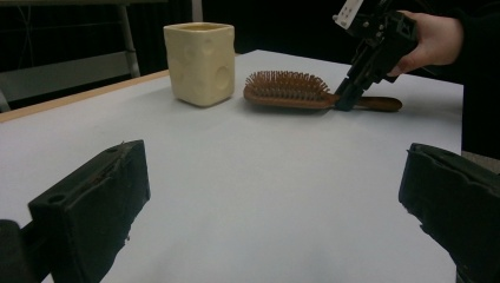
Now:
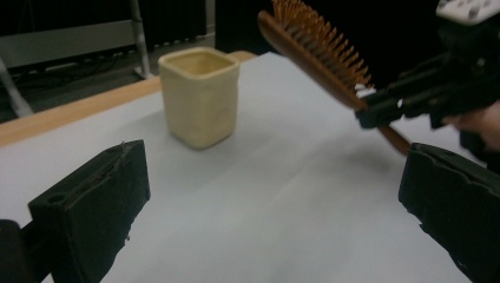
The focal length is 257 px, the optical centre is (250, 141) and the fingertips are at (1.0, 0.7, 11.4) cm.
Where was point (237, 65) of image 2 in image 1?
[231, 27]
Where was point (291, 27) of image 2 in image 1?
out of view
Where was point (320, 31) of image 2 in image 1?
out of view
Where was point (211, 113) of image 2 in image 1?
[212, 69]
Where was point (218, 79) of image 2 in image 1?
[217, 35]
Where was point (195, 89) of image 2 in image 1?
[198, 42]
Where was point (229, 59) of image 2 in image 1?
[223, 25]
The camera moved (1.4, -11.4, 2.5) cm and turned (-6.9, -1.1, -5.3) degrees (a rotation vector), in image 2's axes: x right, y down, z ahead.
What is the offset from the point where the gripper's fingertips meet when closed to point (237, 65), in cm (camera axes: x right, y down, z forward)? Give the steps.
Match in image 1: (231, 27)
Lens distortion: small
With the camera's turn undone = (231, 27) rotated by (6.9, 1.1, 5.3) degrees = (248, -13)
Shift in y = -13 - 65 = -78 px
Pixels from centre = -13 - 141 = -154 px
Depth = (focal length * move down - pixels from centre * move ahead) / shift = (257 * (-11.4) - (-154) * 2.5) / (-78) = (-2929.8 - (-385)) / (-78) = -2544.8 / (-78) = 32.6 cm
Right of the camera = (x - centre x) * depth / focal length = (237 - 250) * 32.6 / 257 = -1.6 cm
Down from the camera = (y - centre y) * depth / focal length = (65 - 141) * 32.6 / 257 = -9.6 cm
From the fingertips = (right, down, depth) - fingertips = (-1.6, -9.6, 32.6) - (1.0, 0.7, 11.4) = (-2.6, -10.3, 21.2) cm
Between the fingers? no
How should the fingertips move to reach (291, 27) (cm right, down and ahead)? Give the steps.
Match in image 1: out of view, so can't triangulate
Depth by eye: about 22.5 cm
Right of the camera: about 3.7 cm
Down from the camera: about -10.1 cm
From the fingertips = (right, down, depth) - fingertips = (3.7, -10.1, 22.5) - (1.0, 0.7, 11.4) = (2.7, -10.8, 11.1) cm
Between the fingers? no
